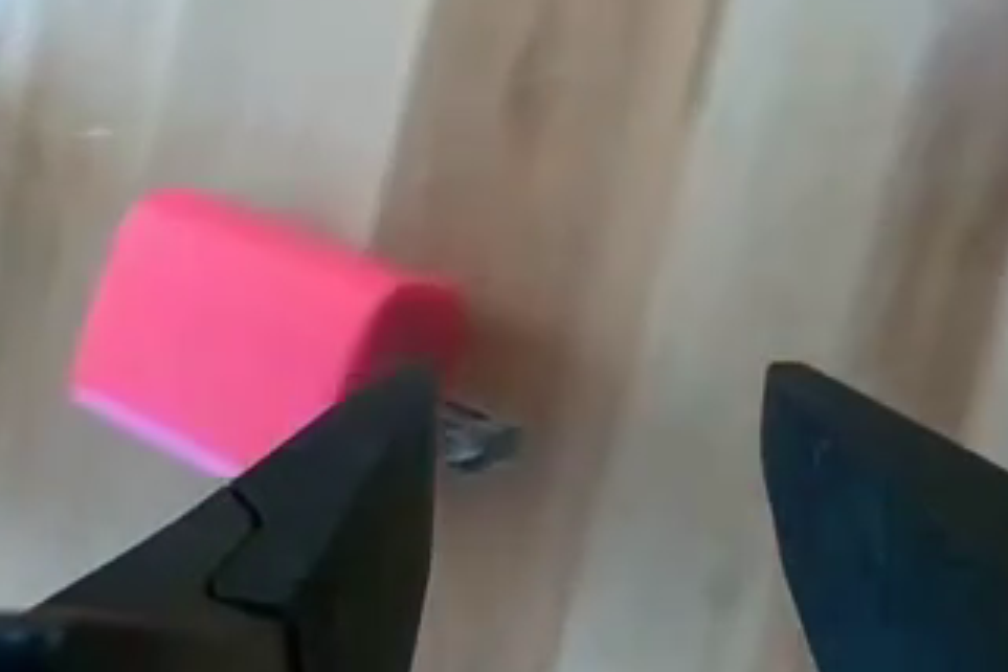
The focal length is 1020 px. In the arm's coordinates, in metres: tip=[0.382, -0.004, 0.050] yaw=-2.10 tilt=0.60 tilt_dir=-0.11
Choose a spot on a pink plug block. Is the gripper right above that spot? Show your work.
Pink plug block: pixel (249, 318)
Where the gripper would land: (644, 429)
Gap right in the image ≈ -0.045 m
Gap up in the image ≈ 0.013 m
Image right, in the arm's axes = (cos(yaw), sin(yaw)) = (cos(-2.10), sin(-2.10)) = (-0.505, -0.863)
Image up, in the arm's axes = (-sin(yaw), cos(yaw)) = (0.863, -0.505)
Move = gap right × image right + gap up × image up = -0.045 × (-0.505, -0.863) + 0.013 × (0.863, -0.505) = (0.034, 0.032) m
Goal = tip + move = (0.382, -0.004) + (0.034, 0.032) = (0.416, 0.028) m
Distance to move = √(0.034² + 0.032²) = 0.047 m
Lined up (within 0.02 m)? 0.047 ≥ 0.02, so no
